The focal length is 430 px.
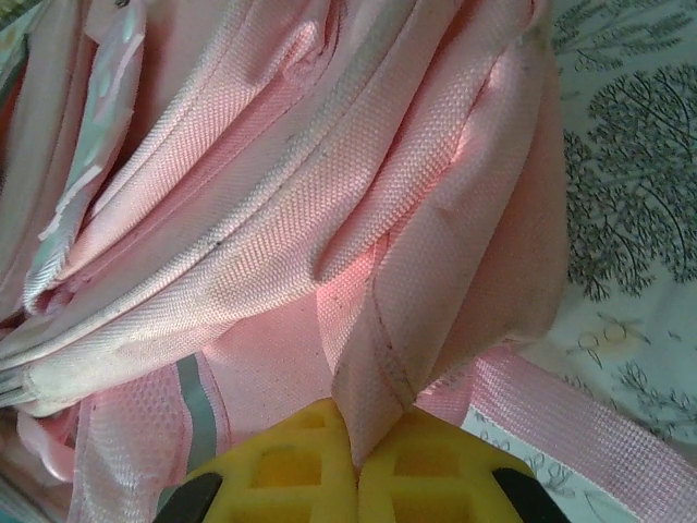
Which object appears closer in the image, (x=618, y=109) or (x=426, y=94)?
(x=426, y=94)

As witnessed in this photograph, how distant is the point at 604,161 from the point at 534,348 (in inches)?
2.96

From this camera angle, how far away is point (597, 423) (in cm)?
14.3

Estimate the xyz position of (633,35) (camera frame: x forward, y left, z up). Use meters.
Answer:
(0.161, -0.108, 0.087)

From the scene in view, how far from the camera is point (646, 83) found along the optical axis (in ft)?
0.513

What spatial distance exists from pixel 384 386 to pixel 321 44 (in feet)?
0.354

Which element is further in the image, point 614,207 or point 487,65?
point 614,207

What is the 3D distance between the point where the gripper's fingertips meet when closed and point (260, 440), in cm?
2.7

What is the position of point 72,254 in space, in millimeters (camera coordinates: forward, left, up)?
(182, 121, 3)

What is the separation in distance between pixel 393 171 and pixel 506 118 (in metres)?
0.027

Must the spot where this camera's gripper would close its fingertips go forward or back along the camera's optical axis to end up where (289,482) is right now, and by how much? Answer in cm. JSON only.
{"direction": "back", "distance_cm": 2.2}

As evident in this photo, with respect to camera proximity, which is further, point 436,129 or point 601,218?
point 601,218

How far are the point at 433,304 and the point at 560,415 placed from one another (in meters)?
0.100

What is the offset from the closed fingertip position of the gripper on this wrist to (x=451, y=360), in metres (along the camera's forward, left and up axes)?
(0.001, -0.021, 0.014)

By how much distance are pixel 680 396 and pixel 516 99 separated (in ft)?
0.383

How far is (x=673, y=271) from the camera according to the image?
143 mm

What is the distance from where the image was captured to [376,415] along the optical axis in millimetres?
75

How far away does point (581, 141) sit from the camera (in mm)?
164

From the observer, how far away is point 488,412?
0.159 meters

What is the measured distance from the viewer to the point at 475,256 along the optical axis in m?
0.086

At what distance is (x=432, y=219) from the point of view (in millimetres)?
86

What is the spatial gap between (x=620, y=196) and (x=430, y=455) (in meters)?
0.132

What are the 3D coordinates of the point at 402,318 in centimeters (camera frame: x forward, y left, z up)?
(7.9, -0.9, -1.1)

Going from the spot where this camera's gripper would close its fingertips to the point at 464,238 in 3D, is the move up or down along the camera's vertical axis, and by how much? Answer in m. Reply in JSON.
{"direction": "up", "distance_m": 0.040}

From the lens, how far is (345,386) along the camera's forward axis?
0.078m
